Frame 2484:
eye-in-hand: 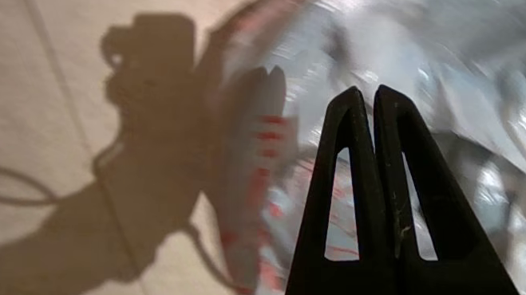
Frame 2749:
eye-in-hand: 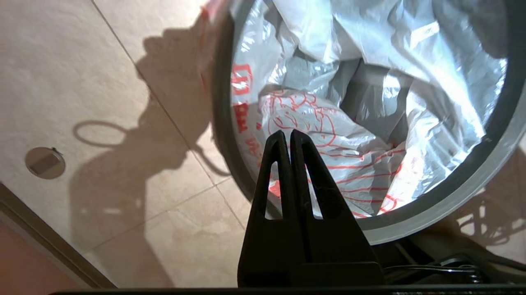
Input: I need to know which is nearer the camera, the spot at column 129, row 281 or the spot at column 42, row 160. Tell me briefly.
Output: The spot at column 42, row 160, I think.
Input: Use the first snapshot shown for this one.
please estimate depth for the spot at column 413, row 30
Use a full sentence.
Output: The camera is 10.7 inches from the spot at column 413, row 30.
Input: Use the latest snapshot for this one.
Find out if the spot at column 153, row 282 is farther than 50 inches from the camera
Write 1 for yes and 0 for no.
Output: 0
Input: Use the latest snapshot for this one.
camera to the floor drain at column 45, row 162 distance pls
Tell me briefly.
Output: 18.2 inches or so.
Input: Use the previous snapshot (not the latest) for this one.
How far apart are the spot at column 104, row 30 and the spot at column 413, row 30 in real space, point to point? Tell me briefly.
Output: It comes to 13.4 inches.
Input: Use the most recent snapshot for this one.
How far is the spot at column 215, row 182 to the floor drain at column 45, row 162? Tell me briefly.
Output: It's about 11.6 inches.
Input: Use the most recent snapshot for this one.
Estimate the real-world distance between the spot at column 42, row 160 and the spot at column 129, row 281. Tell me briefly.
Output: About 12.1 inches apart.
